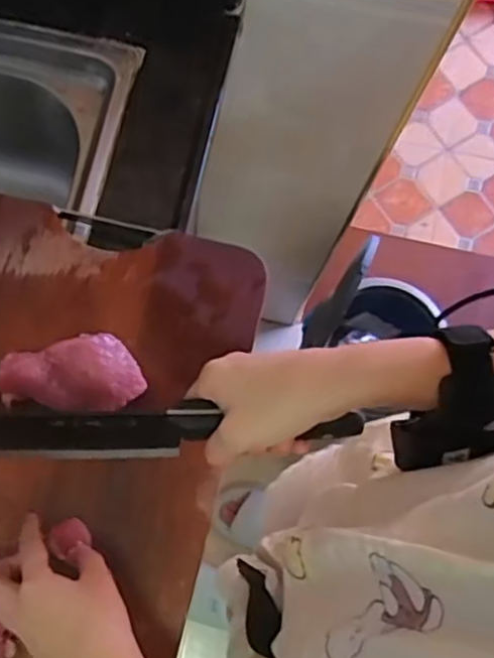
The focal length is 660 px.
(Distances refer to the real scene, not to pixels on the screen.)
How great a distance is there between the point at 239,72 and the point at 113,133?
234mm

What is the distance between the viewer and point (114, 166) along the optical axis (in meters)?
0.602

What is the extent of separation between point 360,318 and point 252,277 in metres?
0.756

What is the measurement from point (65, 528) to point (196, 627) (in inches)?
34.03

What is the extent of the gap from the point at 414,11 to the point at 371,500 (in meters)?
0.472

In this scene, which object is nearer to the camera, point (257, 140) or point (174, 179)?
point (174, 179)

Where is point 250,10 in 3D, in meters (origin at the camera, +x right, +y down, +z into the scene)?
(-0.002, -0.309, 0.707)

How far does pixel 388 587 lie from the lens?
12.72 inches

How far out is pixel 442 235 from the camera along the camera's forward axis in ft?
5.174

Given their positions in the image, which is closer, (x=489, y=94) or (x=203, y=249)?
(x=203, y=249)

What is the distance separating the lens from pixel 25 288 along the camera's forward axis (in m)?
0.531

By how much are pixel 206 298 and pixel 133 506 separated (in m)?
0.176

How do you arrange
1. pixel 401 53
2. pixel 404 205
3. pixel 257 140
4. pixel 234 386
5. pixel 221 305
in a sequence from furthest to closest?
pixel 404 205 > pixel 257 140 > pixel 401 53 > pixel 221 305 > pixel 234 386

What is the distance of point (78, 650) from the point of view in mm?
356

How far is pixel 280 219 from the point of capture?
3.424 ft

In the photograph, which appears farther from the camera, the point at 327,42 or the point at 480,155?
the point at 480,155

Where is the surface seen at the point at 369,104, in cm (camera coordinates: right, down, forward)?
(13.3, -24.9, 81.4)

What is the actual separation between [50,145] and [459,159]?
1185mm

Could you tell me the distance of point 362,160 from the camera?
0.907m

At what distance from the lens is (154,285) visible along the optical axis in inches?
21.05

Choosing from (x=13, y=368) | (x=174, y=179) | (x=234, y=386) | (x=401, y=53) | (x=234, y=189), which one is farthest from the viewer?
(x=234, y=189)

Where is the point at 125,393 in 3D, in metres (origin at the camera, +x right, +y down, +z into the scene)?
(-0.094, 0.051, 0.497)

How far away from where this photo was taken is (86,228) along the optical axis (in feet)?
1.913
